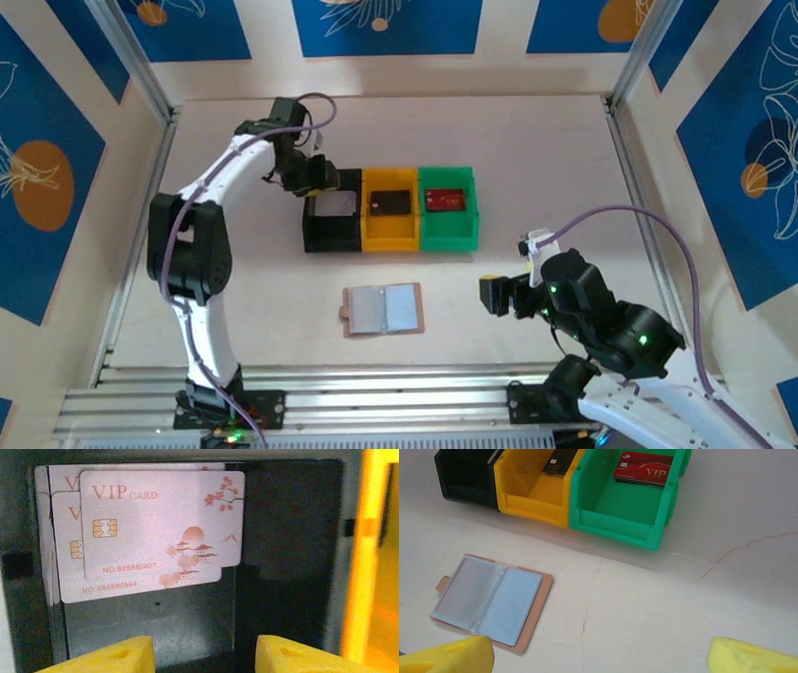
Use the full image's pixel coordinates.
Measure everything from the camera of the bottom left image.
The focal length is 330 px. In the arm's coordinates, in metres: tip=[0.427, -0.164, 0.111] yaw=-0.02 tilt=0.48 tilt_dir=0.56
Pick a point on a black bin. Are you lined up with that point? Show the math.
Black bin: at (7, 523)
Where the gripper would land: (140, 571)
Error right in the picture ≈ -0.047 m
Error up in the picture ≈ 0.040 m
Picture right, in the arm's axes = (cos(yaw), sin(yaw)) = (cos(-0.02), sin(-0.02)) = (1.000, -0.020)
Picture up, in the arm's axes = (-sin(yaw), cos(yaw)) = (0.020, 1.000)
Move = error right × picture right + error up × picture up = -0.047 × (1.000, -0.020) + 0.040 × (0.020, 1.000) = (-0.046, 0.041) m
New position = tip + move = (0.427, -0.164) + (-0.046, 0.041) = (0.381, -0.123) m
Distance to move = √((-0.046)² + 0.041²) = 0.062 m
Lined up (within 0.02 m)? 0.062 ≥ 0.02, so no
